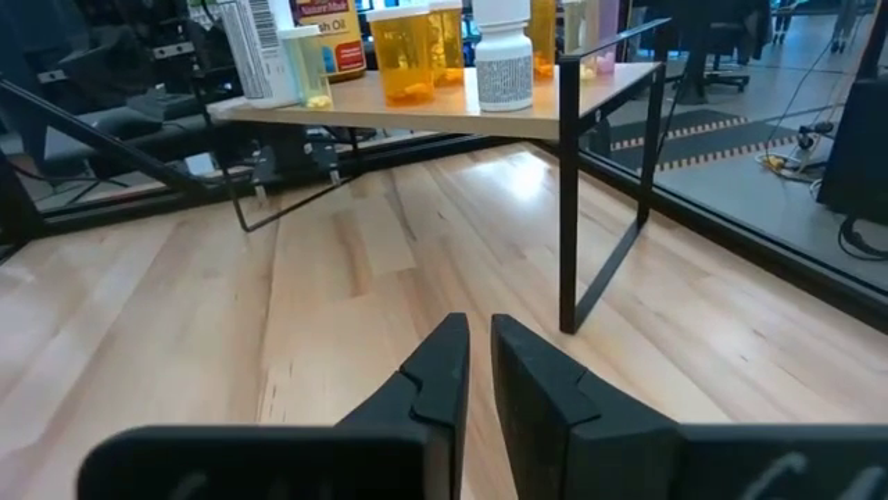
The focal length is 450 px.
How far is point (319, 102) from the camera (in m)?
0.379
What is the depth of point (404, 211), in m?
0.535
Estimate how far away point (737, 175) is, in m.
2.477
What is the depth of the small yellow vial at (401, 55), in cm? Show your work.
Physical size ~ 3.8 cm
Opposite edges: (377, 58), (429, 53)
Size in the image = sqrt((429 - 377)**2 + (58 - 53)**2) = 52 px
Distance from the camera = focal length * physical size / size in the image = 450 * 3.8 / 52 = 32.9 cm
